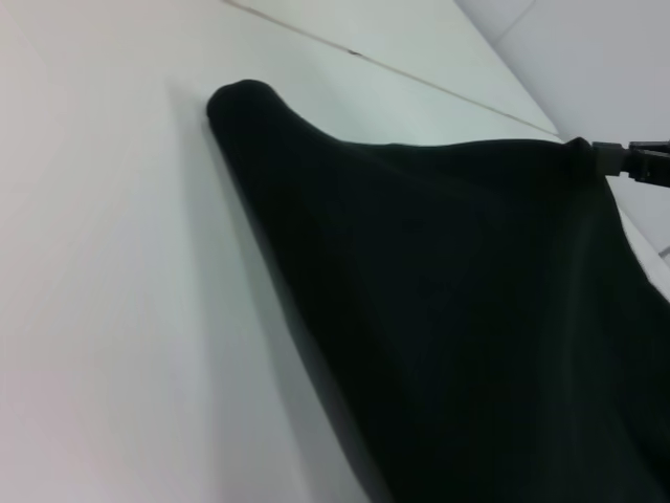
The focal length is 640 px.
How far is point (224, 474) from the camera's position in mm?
184

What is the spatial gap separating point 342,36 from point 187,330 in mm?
373

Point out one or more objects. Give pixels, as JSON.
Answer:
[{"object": "shirt", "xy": [450, 314]}]

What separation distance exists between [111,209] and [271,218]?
7.5 centimetres

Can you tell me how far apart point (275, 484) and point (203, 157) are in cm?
14.6

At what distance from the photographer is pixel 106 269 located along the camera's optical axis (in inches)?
8.02

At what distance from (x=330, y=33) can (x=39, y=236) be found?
35.8 cm

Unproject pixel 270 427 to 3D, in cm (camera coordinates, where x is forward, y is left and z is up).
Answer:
(20.6, 1.9, -5.5)

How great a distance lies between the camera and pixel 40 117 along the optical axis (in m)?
0.228

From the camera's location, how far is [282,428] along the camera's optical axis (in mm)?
209

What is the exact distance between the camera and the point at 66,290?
0.189 m

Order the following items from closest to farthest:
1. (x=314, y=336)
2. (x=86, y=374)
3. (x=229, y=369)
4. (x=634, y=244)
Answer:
1. (x=86, y=374)
2. (x=229, y=369)
3. (x=314, y=336)
4. (x=634, y=244)

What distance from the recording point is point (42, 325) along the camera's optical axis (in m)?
0.176

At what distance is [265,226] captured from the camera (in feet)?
0.910

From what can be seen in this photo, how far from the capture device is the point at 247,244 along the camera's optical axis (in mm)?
260

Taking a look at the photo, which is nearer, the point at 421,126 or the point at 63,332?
the point at 63,332

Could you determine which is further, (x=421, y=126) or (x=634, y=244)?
(x=634, y=244)

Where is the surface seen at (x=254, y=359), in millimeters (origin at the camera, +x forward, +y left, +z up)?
(221, 25, -36)
